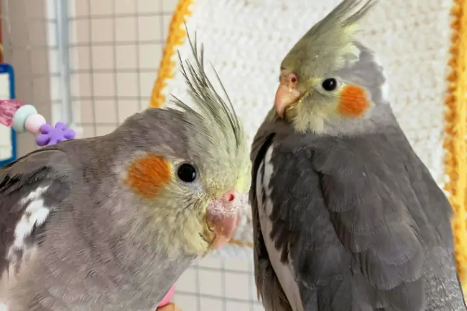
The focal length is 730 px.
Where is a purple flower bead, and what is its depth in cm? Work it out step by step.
Pixel: (54, 134)
Edges: (35, 139), (73, 130)
Apparent size = sqrt((73 - 35)^2 + (139 - 130)^2) = 39 px
Physical size: about 1.5 cm
Distance from the camera = focal length * physical size / apparent size = 730 * 1.5 / 39 = 28.1 cm
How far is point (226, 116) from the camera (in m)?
0.24
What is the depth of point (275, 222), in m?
0.29
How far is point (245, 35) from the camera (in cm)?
37.6
